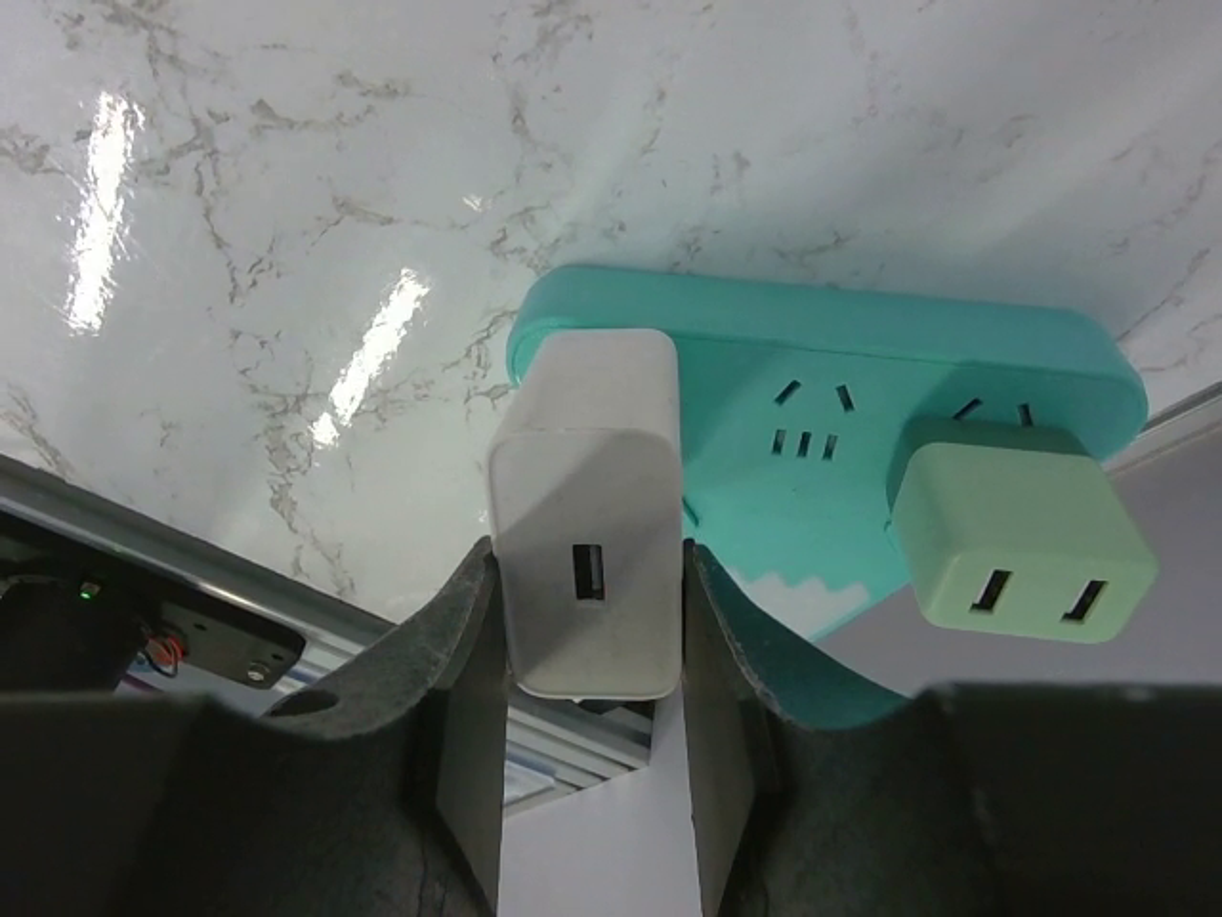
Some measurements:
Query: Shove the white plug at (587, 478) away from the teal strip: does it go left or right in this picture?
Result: left
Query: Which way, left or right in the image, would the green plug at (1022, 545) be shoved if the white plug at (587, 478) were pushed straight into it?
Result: right
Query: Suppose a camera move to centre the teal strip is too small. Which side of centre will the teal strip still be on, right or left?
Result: right
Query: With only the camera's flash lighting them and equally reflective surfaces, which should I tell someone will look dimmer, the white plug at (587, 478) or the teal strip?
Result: the teal strip
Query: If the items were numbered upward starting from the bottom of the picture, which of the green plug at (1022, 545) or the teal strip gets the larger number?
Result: the teal strip
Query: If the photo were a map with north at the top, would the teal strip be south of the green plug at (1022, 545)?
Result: no
